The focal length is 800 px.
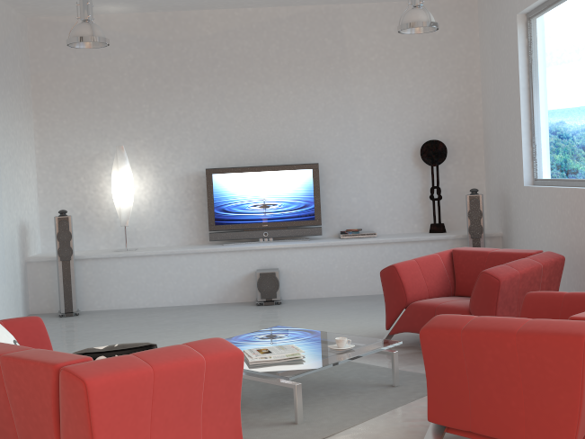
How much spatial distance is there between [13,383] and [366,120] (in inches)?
275

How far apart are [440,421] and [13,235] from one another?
607 cm

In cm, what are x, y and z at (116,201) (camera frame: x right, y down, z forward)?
(-208, -21, 943)

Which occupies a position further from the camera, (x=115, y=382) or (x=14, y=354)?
(x=14, y=354)

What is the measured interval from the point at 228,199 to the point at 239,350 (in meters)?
5.87

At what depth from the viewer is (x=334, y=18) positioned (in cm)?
972

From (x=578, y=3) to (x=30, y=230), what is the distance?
641cm

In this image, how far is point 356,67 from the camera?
975 centimetres

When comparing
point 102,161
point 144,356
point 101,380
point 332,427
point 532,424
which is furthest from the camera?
point 102,161

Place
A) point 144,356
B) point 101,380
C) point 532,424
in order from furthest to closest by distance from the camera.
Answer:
point 532,424 > point 144,356 > point 101,380

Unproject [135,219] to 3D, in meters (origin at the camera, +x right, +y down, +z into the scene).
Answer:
(-1.92, -0.01, 9.77)

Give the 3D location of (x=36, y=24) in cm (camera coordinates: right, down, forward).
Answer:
(-310, -235, 961)

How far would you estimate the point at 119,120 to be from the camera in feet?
31.8

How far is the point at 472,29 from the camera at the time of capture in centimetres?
977

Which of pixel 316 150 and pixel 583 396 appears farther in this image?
pixel 316 150

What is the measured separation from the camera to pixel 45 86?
965cm

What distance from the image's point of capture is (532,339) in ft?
11.7

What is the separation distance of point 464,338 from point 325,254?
543 cm

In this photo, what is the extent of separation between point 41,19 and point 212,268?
3673 mm

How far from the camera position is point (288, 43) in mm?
9717

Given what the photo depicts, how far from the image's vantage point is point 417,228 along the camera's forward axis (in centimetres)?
989

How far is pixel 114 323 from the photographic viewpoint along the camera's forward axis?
8.31m

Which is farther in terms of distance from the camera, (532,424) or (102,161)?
(102,161)
